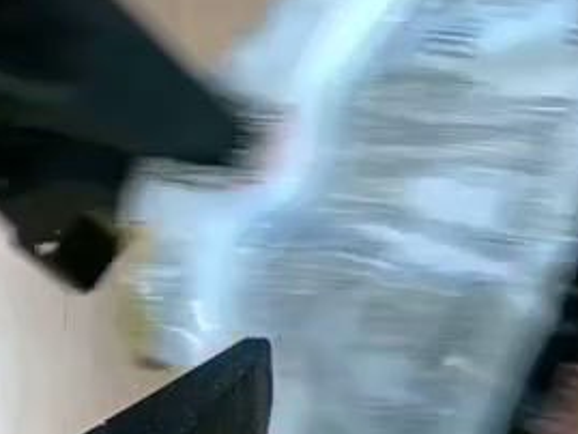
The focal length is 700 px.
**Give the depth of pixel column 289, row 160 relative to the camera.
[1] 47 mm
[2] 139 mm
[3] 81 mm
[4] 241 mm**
2

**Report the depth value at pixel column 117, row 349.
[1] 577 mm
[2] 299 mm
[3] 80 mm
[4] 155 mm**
2

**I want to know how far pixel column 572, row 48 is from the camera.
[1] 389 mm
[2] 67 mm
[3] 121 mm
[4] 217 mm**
3

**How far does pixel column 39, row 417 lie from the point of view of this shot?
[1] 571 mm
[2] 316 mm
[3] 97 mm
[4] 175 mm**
2

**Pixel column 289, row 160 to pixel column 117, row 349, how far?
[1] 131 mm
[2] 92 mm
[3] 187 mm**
3

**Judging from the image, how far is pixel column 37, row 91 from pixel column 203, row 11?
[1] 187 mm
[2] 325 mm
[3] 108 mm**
1

